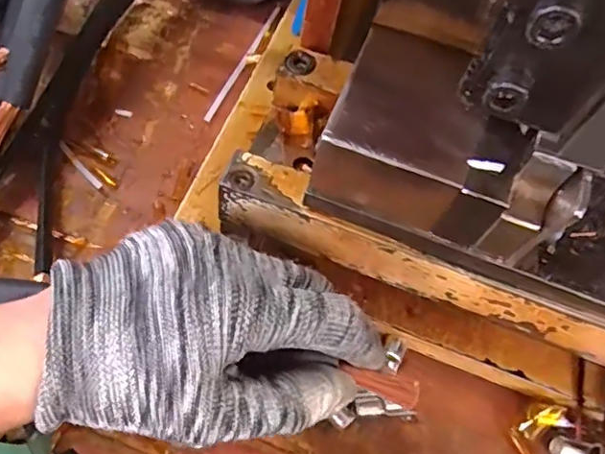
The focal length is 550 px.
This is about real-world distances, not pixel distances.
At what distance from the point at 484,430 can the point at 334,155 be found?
0.543 ft

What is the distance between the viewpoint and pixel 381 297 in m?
0.290

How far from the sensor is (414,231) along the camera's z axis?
0.714ft

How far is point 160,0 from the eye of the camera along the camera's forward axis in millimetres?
407

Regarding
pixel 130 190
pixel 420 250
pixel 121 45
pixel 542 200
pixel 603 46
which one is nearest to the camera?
pixel 603 46

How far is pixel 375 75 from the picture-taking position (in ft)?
0.703

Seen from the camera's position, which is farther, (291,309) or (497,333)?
(497,333)

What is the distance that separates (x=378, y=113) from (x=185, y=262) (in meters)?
0.086

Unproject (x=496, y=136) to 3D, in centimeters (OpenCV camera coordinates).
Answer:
(6.3, -2.9, 20.5)

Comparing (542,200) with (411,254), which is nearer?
(542,200)

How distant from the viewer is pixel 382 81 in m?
0.213

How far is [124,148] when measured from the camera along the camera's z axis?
13.20 inches

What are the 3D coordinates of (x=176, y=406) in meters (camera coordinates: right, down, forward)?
(-0.041, 0.058, 0.168)

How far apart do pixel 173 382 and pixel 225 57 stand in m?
0.272

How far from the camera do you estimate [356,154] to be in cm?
19.7

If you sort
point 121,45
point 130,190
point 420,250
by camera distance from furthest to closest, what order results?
point 121,45
point 130,190
point 420,250

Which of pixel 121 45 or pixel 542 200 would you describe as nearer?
pixel 542 200

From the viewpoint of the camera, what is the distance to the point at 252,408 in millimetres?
177

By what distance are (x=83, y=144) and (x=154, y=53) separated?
90mm

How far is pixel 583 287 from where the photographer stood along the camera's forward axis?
216 mm

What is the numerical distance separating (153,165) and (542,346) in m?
0.233

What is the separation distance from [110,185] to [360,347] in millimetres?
200

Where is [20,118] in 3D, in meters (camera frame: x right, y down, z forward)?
(-0.156, -0.060, 0.293)
